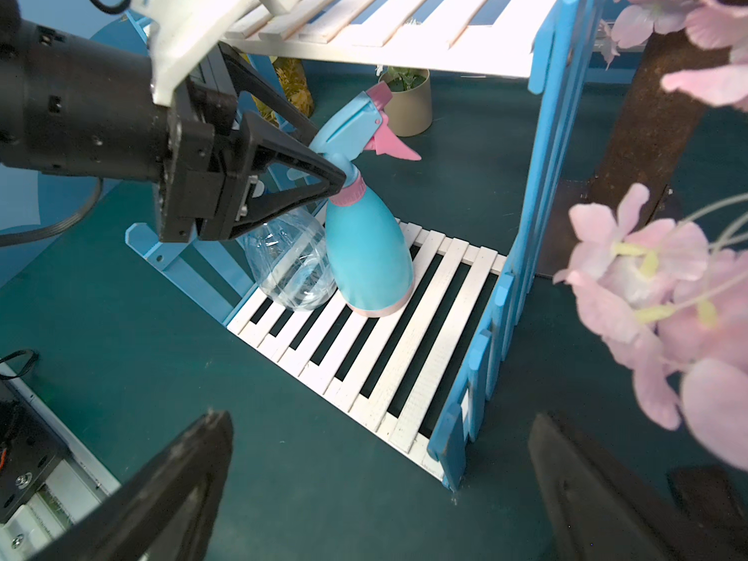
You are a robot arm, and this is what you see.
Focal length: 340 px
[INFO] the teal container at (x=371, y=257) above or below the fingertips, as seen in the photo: above
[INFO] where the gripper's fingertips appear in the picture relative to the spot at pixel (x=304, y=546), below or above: above
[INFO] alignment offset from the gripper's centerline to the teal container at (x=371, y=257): 0.1 in to the left / 2.1 in down
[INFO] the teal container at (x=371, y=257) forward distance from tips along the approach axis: 8.3 in
